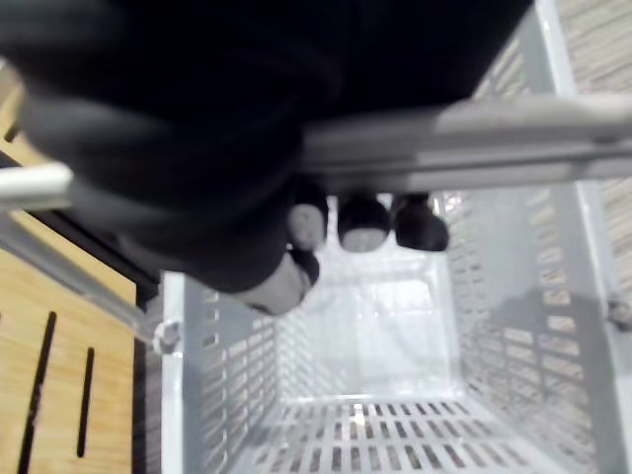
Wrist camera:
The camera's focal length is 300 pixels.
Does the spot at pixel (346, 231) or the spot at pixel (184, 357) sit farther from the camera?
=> the spot at pixel (184, 357)
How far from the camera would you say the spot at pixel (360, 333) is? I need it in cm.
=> 33.9 centimeters
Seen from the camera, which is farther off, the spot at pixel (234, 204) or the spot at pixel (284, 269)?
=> the spot at pixel (284, 269)
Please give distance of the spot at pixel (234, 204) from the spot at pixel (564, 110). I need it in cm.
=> 6.9 centimeters
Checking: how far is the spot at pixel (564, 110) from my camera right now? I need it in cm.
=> 6.0 centimeters
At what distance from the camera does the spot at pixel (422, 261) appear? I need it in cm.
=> 34.1 centimeters
